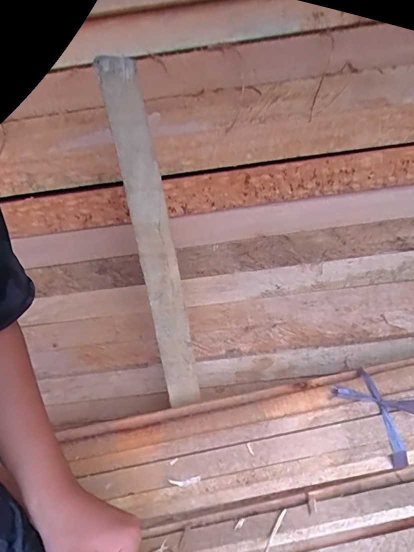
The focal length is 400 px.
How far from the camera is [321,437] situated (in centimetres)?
52.3

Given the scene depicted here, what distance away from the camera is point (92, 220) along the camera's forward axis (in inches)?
25.23

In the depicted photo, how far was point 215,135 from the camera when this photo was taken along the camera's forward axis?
2.012ft

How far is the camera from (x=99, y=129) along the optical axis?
0.607 meters

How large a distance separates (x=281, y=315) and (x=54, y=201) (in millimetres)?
418

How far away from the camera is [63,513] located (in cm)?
35.8

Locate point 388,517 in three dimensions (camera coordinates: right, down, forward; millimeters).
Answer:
(218, 290, 482)

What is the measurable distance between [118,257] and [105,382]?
237mm

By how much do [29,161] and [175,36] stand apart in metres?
0.291

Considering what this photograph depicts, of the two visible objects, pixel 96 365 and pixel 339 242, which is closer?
pixel 339 242

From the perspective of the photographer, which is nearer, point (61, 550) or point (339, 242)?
point (61, 550)

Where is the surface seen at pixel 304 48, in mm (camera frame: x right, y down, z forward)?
(143, -335, 589)

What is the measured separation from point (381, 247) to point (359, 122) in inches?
7.75

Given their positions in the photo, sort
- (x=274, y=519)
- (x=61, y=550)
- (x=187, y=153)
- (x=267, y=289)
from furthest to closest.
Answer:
(x=267, y=289)
(x=187, y=153)
(x=274, y=519)
(x=61, y=550)

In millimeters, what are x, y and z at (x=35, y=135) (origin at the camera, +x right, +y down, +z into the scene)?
(-266, -217, 619)

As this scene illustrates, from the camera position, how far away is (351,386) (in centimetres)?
54.8

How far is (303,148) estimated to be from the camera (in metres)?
0.619

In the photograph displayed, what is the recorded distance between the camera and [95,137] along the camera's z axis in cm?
61.2

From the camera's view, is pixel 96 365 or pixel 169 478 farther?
pixel 96 365

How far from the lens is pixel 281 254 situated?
659 mm

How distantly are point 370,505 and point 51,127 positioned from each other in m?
0.683

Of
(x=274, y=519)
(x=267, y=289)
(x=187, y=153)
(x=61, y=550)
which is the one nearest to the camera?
(x=61, y=550)

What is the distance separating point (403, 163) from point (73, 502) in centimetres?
61.0
